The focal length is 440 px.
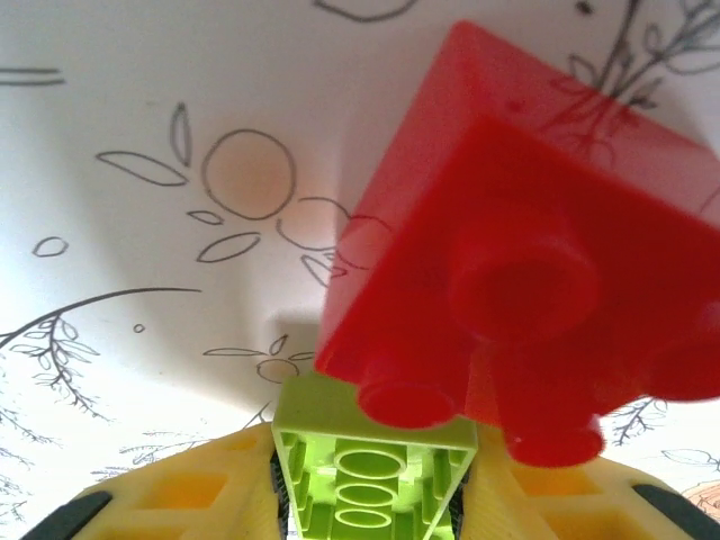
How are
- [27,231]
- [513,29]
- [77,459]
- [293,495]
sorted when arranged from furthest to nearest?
[77,459] > [293,495] > [27,231] > [513,29]

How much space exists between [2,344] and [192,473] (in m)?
0.049

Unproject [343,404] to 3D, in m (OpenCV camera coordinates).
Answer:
(-0.003, 0.023, 0.074)

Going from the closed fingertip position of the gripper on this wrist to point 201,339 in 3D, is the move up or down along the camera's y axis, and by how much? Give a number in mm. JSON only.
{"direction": "up", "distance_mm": 23}

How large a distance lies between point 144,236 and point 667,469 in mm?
116

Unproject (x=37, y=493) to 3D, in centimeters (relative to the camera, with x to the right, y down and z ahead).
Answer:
(-11.6, 8.0, 15.5)

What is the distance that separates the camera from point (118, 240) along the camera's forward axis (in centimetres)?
6.2

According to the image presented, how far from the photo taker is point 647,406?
0.262 ft

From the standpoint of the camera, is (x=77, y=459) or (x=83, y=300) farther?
(x=77, y=459)

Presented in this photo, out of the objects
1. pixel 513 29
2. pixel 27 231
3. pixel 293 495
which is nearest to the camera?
pixel 513 29

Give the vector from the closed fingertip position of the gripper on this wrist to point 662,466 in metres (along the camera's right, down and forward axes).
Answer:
(0.065, 0.008, 0.003)

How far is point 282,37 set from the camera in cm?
4.1

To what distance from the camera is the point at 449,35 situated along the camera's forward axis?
39 mm

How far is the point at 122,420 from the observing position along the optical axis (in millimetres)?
104

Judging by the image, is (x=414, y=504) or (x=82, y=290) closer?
(x=82, y=290)

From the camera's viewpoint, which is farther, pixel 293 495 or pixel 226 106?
pixel 293 495

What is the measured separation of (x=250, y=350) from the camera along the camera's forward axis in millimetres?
78

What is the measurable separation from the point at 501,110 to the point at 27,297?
8.1 centimetres

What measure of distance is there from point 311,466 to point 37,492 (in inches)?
5.16

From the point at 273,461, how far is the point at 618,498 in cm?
5.1

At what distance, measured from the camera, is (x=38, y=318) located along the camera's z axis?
0.254 feet

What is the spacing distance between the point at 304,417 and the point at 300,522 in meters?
0.036

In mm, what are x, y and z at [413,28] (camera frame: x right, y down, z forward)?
(4, -22, 39)

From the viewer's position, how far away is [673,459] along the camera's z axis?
9.4cm

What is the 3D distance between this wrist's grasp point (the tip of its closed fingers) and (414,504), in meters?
0.020

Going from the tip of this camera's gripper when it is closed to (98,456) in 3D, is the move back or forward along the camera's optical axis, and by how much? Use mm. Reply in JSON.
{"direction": "forward", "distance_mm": 30}

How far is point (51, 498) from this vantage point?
15.9 cm
